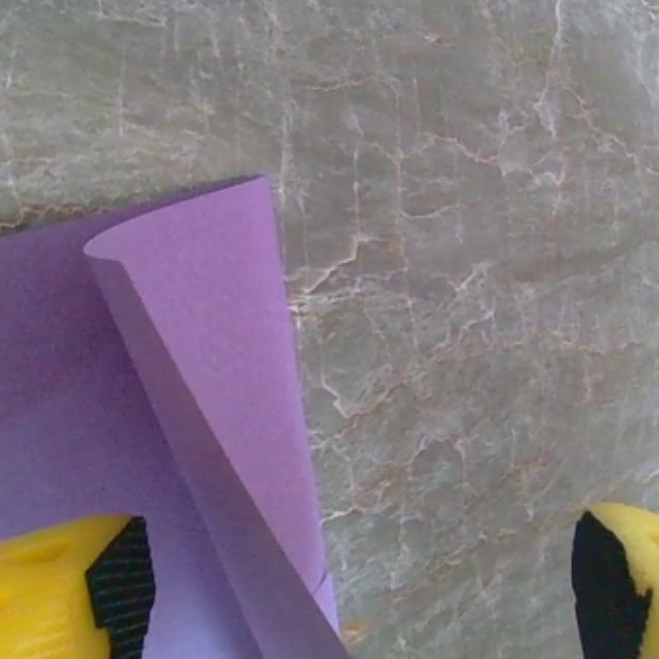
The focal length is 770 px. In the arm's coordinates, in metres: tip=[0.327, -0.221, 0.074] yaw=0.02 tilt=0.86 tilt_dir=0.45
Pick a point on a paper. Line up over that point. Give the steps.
Paper: at (201, 323)
Where the gripper would land: (111, 434)
Offset right in the image: about 0.019 m
Offset up in the image: about 0.017 m
Image right, in the arm's axes = (cos(yaw), sin(yaw)) = (cos(0.02), sin(0.02)) = (1.000, 0.020)
Image up, in the arm's axes = (-sin(yaw), cos(yaw)) = (-0.020, 1.000)
Move = offset right * image right + offset up * image up = 0.019 * (1.000, 0.020) + 0.017 * (-0.020, 1.000) = (0.019, 0.017) m
Target = tip + move = (0.327, -0.221) + (0.019, 0.017) = (0.346, -0.204) m
Distance to move = sqrt(0.019^2 + 0.017^2) = 0.025 m
Already lined up (within 0.02 m)? 0.025 >= 0.02, so no
